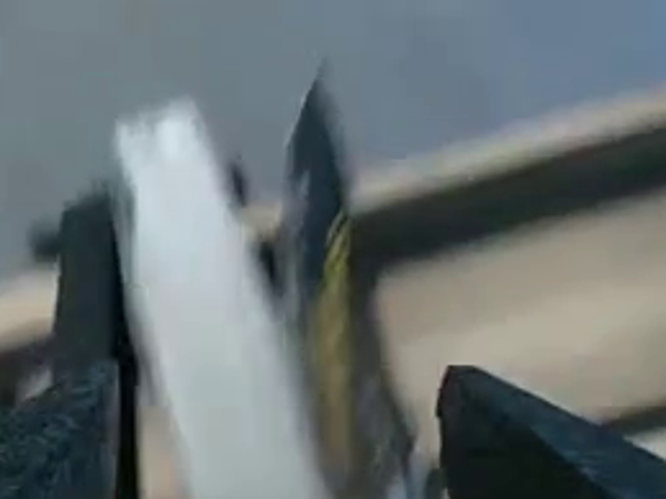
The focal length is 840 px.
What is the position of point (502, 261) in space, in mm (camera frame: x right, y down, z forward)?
(73, 5, 385)

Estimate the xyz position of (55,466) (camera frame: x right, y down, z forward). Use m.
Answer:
(-0.025, 0.020, 0.073)

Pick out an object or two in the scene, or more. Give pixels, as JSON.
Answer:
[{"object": "book", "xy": [317, 435]}]

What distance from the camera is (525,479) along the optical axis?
0.084 m

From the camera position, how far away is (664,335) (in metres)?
0.382

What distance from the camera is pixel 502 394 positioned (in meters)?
0.095

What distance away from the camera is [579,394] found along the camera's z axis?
15.01 inches

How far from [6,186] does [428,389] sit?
0.631 m

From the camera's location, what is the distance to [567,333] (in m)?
0.382

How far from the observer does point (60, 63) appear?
0.864m

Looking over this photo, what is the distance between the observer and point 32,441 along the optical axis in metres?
0.076

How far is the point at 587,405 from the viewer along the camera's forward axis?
15.00 inches
